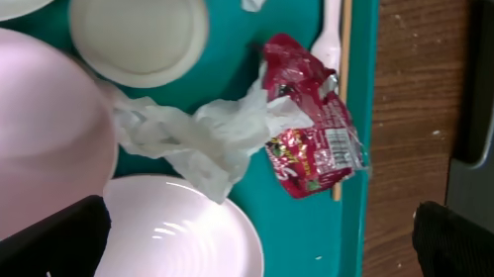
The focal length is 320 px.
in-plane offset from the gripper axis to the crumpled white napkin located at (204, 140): 3.8 cm left / 4.7 cm down
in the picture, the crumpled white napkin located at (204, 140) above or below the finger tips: above
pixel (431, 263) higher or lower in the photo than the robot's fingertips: lower
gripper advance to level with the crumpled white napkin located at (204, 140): 11.0 cm
